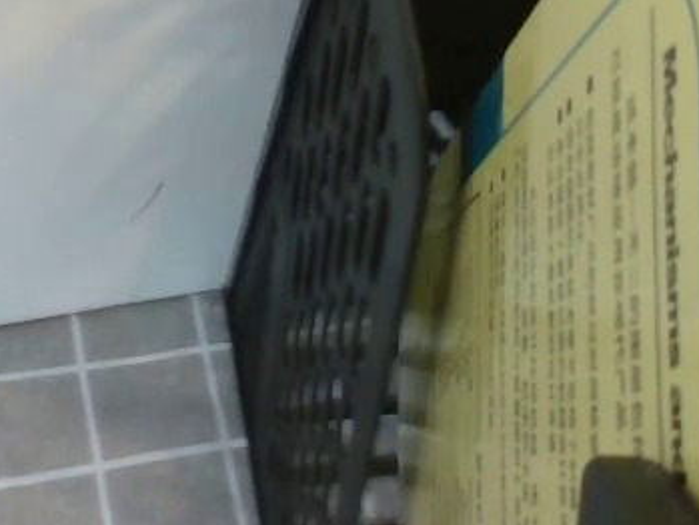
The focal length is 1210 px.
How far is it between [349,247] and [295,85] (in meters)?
0.07

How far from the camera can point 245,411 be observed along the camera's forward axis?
0.49 m

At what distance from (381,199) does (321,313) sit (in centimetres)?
7.2

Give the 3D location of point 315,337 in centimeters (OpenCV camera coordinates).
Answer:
(-0.9, 2.1, 33.2)

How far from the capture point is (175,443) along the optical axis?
1.614 feet

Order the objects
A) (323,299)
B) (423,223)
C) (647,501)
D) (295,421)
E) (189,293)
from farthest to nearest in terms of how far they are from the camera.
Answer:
(189,293) > (295,421) > (323,299) > (423,223) > (647,501)

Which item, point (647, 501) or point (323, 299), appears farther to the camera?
point (323, 299)

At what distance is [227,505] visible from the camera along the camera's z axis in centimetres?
48.4

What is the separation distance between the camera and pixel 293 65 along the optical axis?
0.34 metres

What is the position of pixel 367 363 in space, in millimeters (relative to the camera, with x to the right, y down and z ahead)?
(4, 23, 277)

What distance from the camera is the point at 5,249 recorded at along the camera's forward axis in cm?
41.5

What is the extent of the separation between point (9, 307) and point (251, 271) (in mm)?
102

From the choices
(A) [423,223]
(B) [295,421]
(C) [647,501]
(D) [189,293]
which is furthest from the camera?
(D) [189,293]

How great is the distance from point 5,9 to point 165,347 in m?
0.24

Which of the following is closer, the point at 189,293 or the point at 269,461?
the point at 269,461

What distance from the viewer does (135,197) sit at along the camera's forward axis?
403mm

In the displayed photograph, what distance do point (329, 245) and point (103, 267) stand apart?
0.17 metres

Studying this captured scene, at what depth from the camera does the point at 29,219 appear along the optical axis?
0.40 meters

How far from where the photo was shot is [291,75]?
339 mm

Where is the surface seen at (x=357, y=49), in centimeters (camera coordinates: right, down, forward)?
(0.2, -4.8, 26.9)

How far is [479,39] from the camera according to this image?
347 mm

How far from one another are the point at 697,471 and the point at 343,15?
190 millimetres

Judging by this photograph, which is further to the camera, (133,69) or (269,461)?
(269,461)
